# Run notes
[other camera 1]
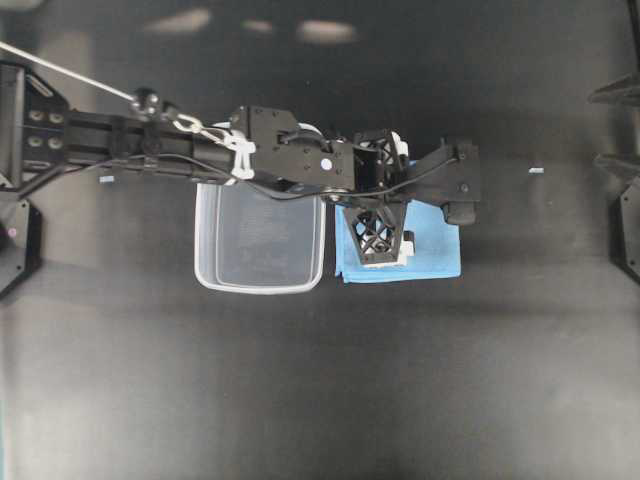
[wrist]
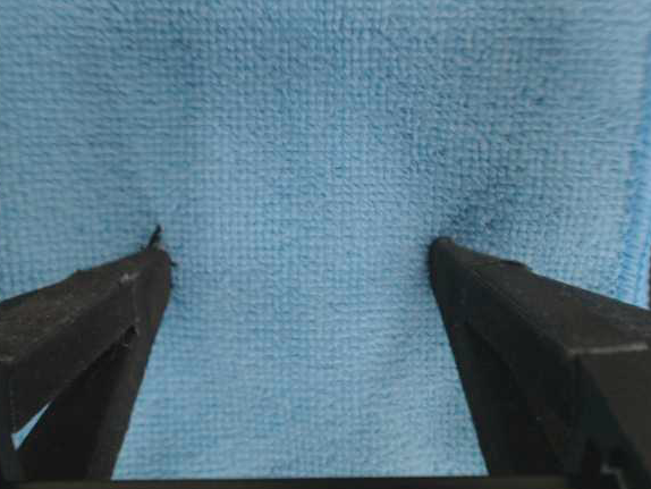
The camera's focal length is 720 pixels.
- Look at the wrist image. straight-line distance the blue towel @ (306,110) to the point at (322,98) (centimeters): 0.4
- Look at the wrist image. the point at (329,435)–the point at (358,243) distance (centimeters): 4.2
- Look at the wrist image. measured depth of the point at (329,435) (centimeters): 15.4
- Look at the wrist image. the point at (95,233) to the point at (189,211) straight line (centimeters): 2.2
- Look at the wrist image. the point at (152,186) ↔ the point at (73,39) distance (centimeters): 3.1
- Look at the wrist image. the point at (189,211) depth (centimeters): 14.1
